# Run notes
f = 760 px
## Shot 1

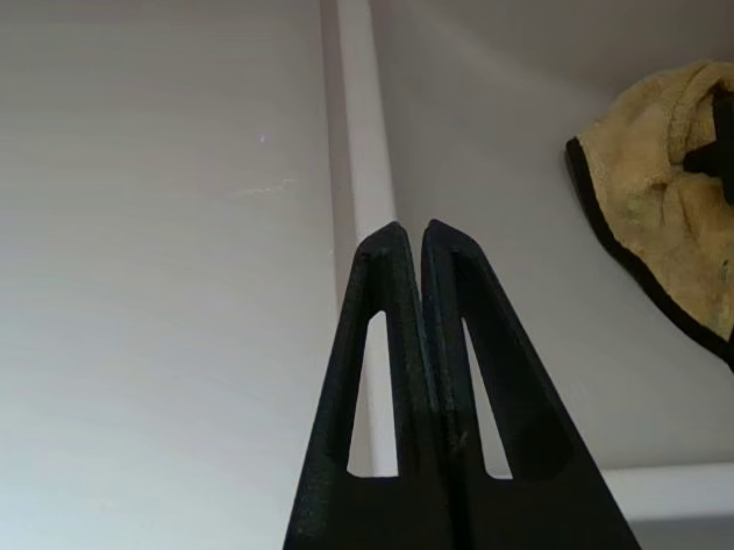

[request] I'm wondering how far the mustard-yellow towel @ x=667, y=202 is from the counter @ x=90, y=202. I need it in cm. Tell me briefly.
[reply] About 28.8 cm.
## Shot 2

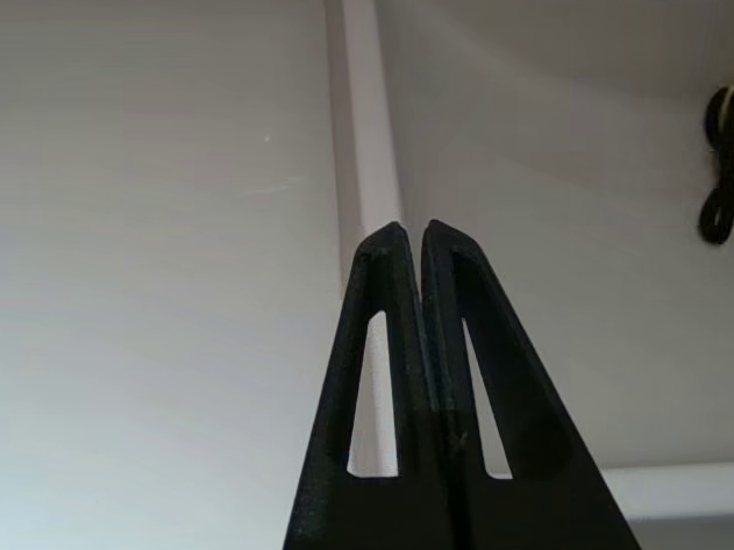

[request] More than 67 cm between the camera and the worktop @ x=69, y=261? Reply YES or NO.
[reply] NO.
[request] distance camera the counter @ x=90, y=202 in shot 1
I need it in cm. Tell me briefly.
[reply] Roughly 34.1 cm from the viewpoint.
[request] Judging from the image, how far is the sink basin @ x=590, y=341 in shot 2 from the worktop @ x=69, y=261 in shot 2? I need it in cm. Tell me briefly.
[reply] About 25.3 cm, straight-line.
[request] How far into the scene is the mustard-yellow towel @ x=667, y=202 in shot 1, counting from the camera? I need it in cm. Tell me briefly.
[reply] About 39.5 cm.
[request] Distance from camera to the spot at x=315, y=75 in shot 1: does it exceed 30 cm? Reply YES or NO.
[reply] YES.
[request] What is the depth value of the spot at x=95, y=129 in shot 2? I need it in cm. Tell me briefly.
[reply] Roughly 37.1 cm from the viewpoint.
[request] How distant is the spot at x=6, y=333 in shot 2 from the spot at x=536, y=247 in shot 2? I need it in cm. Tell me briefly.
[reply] Looks like 26.9 cm.
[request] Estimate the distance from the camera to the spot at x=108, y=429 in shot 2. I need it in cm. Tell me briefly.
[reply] About 27.4 cm from the camera.
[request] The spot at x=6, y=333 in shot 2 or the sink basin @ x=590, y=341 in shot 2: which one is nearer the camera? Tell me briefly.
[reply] I'd say the spot at x=6, y=333 in shot 2.
